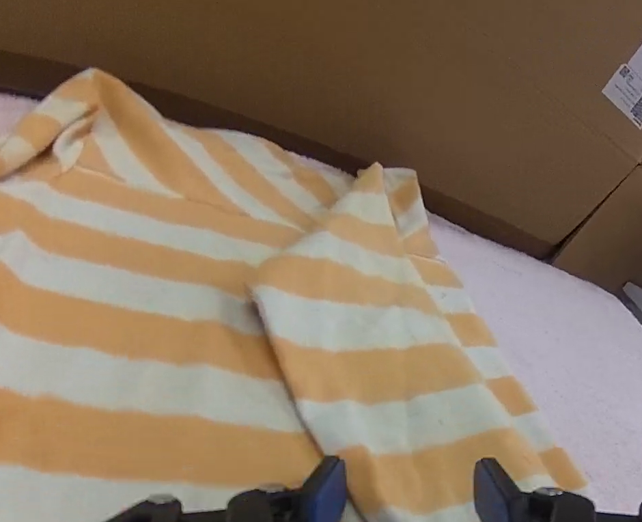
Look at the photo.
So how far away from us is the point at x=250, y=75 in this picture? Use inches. around 14.6 in
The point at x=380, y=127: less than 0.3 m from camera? nope
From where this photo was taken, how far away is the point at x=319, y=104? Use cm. around 39.8 cm
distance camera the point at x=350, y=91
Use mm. around 394 mm
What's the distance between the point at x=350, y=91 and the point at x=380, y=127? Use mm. around 44 mm
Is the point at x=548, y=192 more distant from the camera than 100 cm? nope
